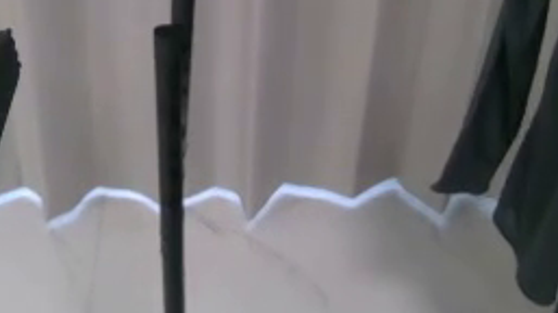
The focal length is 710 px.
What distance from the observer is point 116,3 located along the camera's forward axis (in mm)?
1282

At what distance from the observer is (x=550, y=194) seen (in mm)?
928

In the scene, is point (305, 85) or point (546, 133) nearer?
point (546, 133)

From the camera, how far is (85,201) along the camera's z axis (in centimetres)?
150.7

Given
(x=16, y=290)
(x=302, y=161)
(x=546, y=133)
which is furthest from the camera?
(x=302, y=161)

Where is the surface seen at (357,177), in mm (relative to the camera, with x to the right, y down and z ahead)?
(164, 42, 1548)

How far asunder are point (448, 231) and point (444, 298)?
18.9cm

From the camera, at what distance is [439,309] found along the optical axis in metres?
1.38

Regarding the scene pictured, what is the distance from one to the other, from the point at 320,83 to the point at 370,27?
162mm

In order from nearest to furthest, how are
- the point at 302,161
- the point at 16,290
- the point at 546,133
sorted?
the point at 546,133
the point at 16,290
the point at 302,161

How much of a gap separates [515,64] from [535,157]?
5.18 inches

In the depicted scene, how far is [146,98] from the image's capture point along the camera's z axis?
140.2 centimetres

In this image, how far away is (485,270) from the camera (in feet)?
4.82

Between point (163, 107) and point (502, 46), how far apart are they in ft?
1.49

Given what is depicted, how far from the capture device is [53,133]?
1.39 metres

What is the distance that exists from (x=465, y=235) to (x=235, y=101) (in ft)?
1.85

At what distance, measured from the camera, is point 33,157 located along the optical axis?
140.9cm

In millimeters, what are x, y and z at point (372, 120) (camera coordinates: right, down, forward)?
(189, -76, 1468)

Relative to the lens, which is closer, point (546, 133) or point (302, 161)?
point (546, 133)

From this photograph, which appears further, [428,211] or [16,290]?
[428,211]

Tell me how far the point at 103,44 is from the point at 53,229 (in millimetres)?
401

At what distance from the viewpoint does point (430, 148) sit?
4.969ft

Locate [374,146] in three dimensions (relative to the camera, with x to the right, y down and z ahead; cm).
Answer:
(19.9, -2.3, 151.9)
